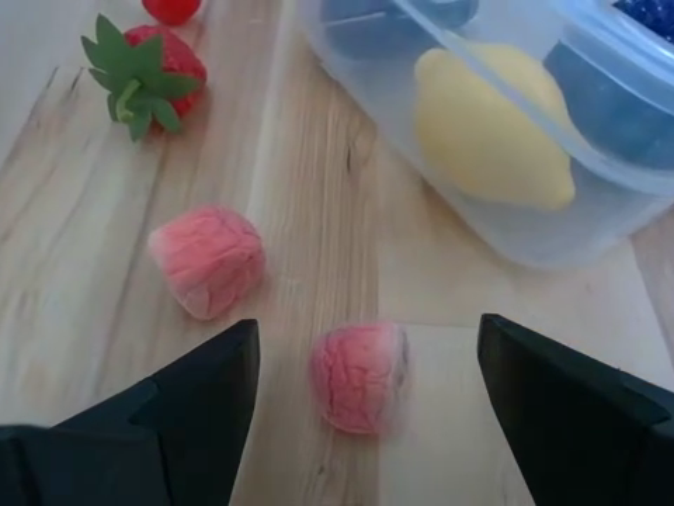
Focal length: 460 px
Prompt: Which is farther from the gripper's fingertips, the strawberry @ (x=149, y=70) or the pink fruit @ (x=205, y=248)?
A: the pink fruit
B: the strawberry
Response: B

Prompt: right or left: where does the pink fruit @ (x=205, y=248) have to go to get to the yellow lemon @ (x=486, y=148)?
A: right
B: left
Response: A

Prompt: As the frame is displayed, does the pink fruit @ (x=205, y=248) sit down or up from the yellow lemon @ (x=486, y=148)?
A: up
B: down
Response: B

